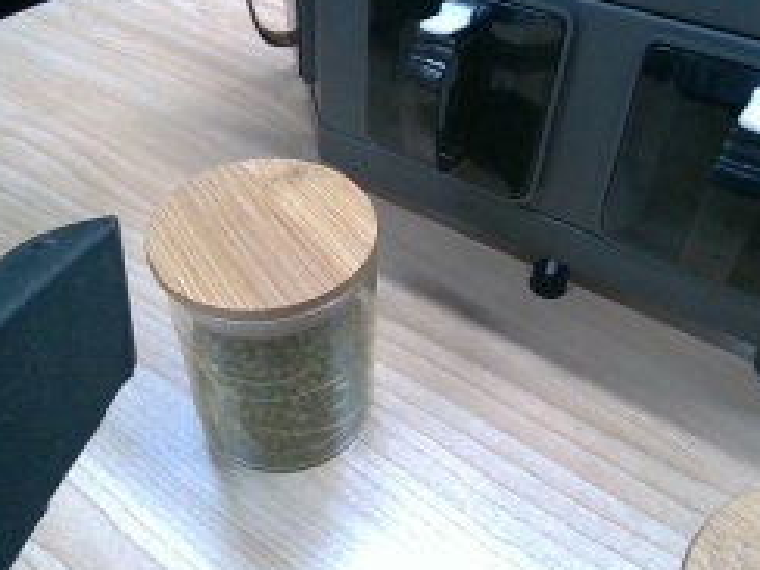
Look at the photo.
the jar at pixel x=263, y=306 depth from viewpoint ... 0.17 metres
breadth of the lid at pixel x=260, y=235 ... 0.06 metres
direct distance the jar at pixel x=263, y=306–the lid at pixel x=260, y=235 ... 0.03 metres
